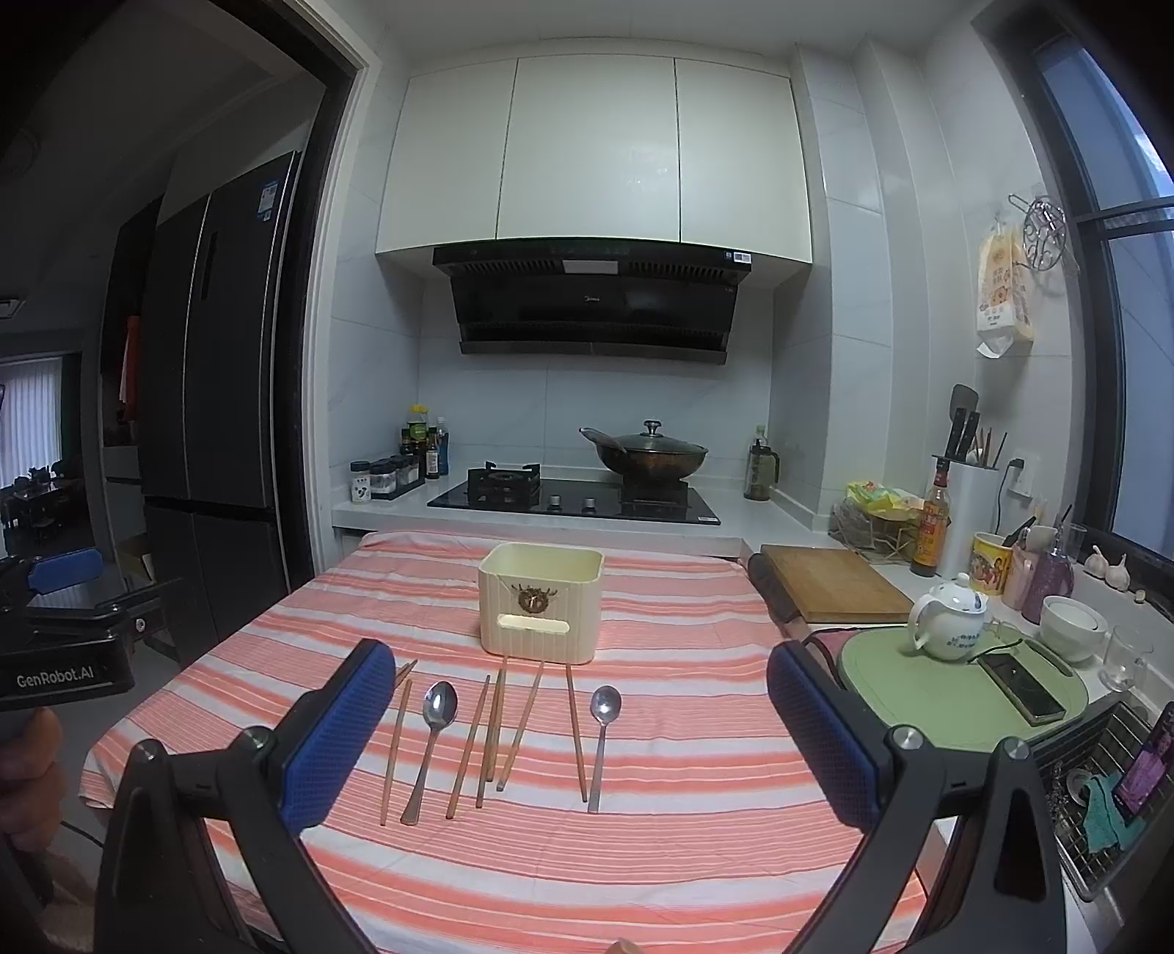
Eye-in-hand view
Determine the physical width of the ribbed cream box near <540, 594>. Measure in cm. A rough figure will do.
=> 16 cm
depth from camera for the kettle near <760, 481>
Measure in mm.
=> 1388 mm
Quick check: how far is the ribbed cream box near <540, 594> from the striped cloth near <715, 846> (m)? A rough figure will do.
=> 0.36 m
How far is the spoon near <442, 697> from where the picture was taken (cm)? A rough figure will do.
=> 46 cm
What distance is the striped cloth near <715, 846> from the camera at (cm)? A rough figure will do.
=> 29 cm
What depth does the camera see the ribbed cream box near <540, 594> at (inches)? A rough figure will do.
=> 22 in
